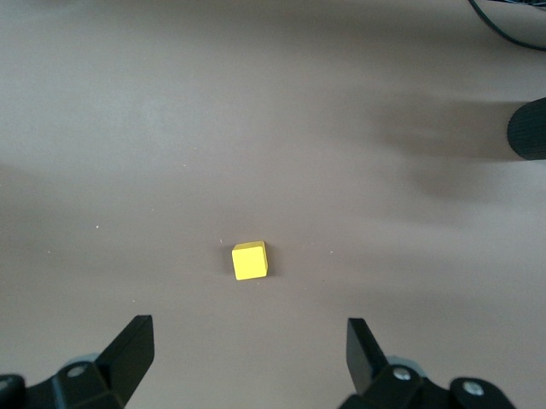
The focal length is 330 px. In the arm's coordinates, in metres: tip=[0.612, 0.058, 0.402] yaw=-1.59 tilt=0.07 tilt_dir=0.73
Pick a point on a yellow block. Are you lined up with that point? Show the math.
Yellow block: pixel (249, 256)
Where the gripper would land: (277, 225)
Offset right in the picture ≈ -0.044 m
Offset up in the picture ≈ -0.044 m
Picture right, in the arm's axes = (cos(yaw), sin(yaw)) = (cos(-1.59), sin(-1.59)) = (-0.019, -1.000)
Picture up, in the arm's axes = (-sin(yaw), cos(yaw)) = (1.000, -0.019)
Move = offset right × picture right + offset up × picture up = -0.044 × (-0.019, -1.000) + (-0.044) × (1.000, -0.019) = (-0.043, 0.045) m
Target = tip + move = (0.612, 0.058) + (-0.043, 0.045) = (0.569, 0.103) m
Length of the move = √((-0.043)² + 0.045²) = 0.062 m
Lined up (within 0.02 m)? 0.062 ≥ 0.02, so no
